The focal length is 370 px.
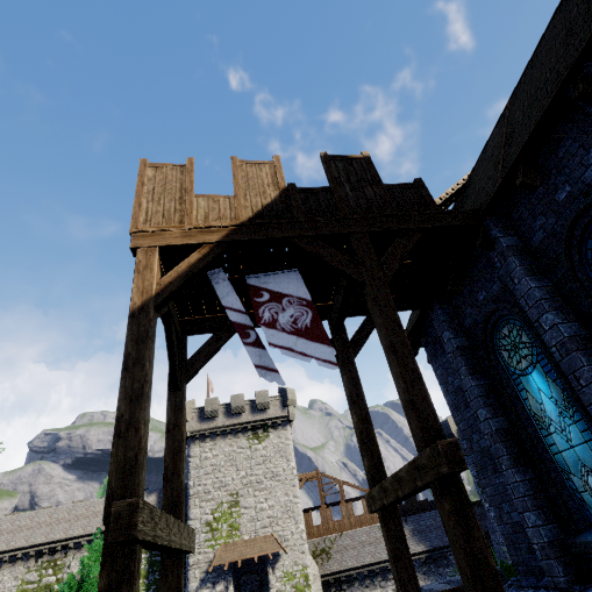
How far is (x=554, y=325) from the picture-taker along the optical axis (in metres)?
6.01

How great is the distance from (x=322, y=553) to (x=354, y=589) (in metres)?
3.57

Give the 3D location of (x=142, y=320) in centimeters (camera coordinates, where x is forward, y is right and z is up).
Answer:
(567, -229, -34)

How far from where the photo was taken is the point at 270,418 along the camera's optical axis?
126 feet

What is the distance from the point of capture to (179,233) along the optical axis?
6.68 meters

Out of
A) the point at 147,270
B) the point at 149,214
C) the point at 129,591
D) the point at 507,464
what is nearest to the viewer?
the point at 129,591

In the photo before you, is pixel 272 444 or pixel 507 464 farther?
pixel 272 444

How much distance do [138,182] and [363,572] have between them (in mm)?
38102

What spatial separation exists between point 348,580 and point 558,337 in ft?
120

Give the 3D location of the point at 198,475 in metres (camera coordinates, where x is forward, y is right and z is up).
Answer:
(35.69, -8.92, -16.19)

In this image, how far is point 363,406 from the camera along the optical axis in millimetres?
8178

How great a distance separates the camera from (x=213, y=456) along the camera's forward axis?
1442 inches

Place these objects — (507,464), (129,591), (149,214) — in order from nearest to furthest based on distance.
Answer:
(129,591) < (149,214) < (507,464)

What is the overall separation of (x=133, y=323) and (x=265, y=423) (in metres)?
35.0

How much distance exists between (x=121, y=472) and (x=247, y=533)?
112 feet

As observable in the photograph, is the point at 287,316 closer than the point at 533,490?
Yes

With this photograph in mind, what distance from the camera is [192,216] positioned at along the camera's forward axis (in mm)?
6978

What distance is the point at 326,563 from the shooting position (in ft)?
112

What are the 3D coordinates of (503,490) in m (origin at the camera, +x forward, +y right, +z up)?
(8.60, 4.66, -4.33)

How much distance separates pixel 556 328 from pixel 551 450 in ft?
8.82

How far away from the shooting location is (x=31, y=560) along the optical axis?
3401 centimetres

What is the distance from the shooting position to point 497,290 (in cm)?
788
